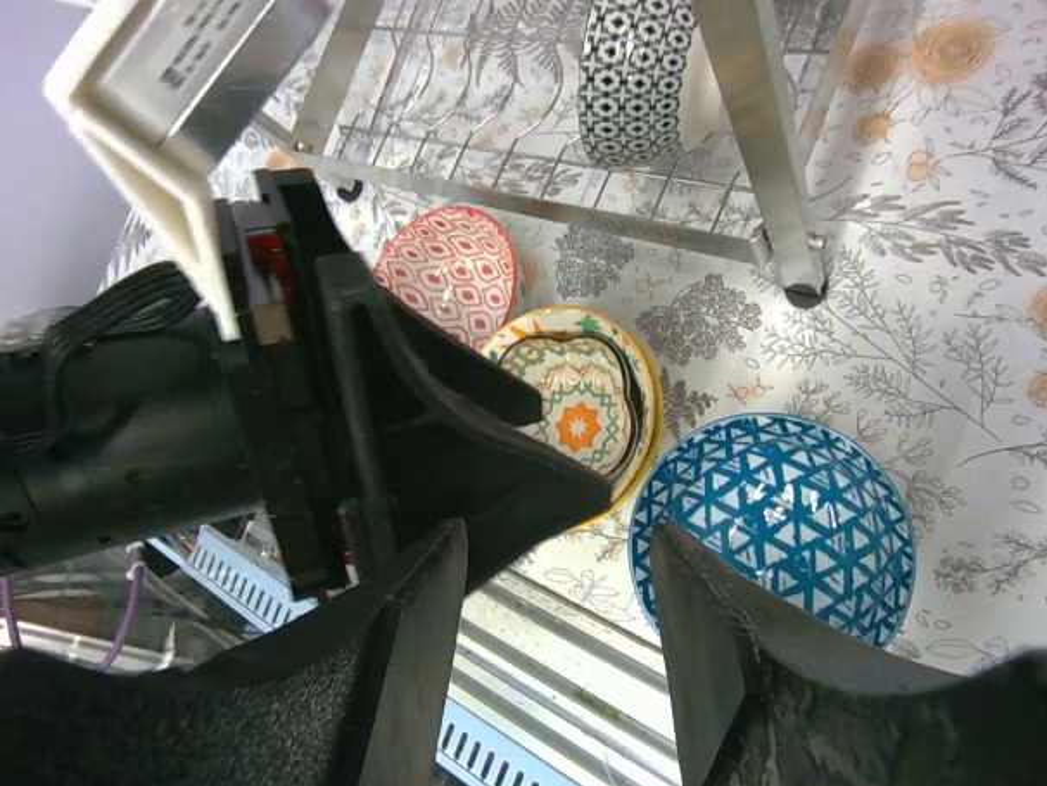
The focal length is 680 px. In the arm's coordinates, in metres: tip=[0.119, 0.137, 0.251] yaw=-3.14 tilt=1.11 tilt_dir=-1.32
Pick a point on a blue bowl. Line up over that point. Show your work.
Blue bowl: pixel (773, 491)
Spot straight below the gripper: (748, 525)
Error right in the image ≈ 0.012 m
Error up in the image ≈ 0.016 m
Image right, in the arm's axes = (cos(yaw), sin(yaw)) = (cos(-3.14), sin(-3.14)) = (-1.000, -0.002)
Image up, in the arm's axes = (-sin(yaw), cos(yaw)) = (0.002, -1.000)
Move = error right × image right + error up × image up = 0.012 × (-1.000, -0.002) + 0.016 × (0.002, -1.000) = (-0.012, -0.016) m
Goal = tip + move = (0.119, 0.137) + (-0.012, -0.016) = (0.107, 0.121) m
Distance to move = √((-0.012)² + (-0.016)²) = 0.02000 m
Lined up before the move (within 0.02 m)? 0.02000 ≥ 0.02, so no
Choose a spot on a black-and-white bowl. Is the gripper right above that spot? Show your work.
Black-and-white bowl: pixel (650, 99)
Spot straight below the gripper: (748, 525)
Error right in the image ≈ -0.024 m
Error up in the image ≈ 0.198 m
Image right, in the arm's axes = (cos(yaw), sin(yaw)) = (cos(-3.14), sin(-3.14)) = (-1.000, -0.002)
Image up, in the arm's axes = (-sin(yaw), cos(yaw)) = (0.002, -1.000)
Move = error right × image right + error up × image up = -0.024 × (-1.000, -0.002) + 0.198 × (0.002, -1.000) = (0.024, -0.198) m
Goal = tip + move = (0.119, 0.137) + (0.024, -0.198) = (0.143, -0.061) m
Distance to move = √(0.024² + (-0.198)²) = 0.199 m
Lined up (within 0.02 m)? 0.199 ≥ 0.02, so no
